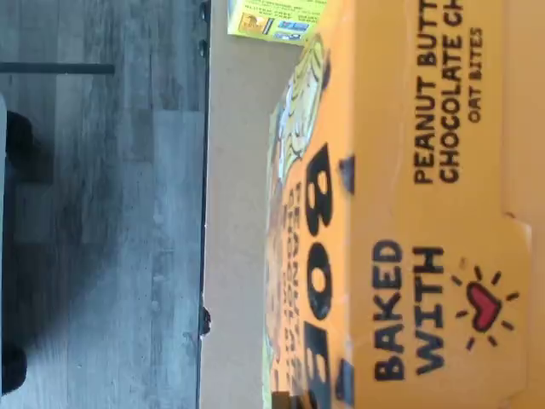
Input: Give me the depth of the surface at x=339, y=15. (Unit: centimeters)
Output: About 11 cm from the camera.
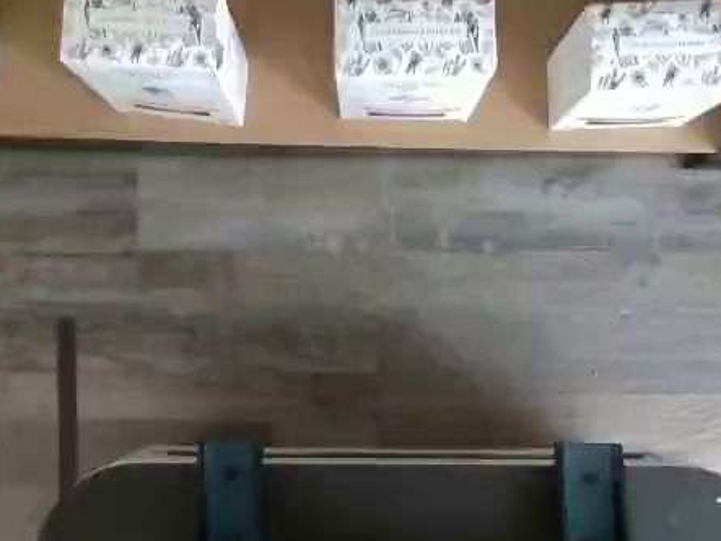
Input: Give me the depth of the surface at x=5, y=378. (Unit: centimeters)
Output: About 99 cm from the camera.
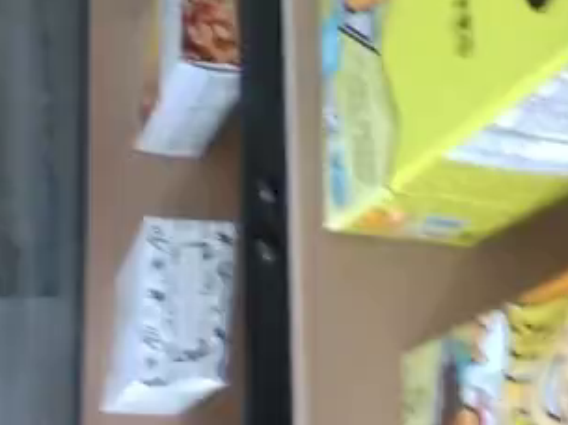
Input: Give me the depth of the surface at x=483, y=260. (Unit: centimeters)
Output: About 35 cm from the camera.
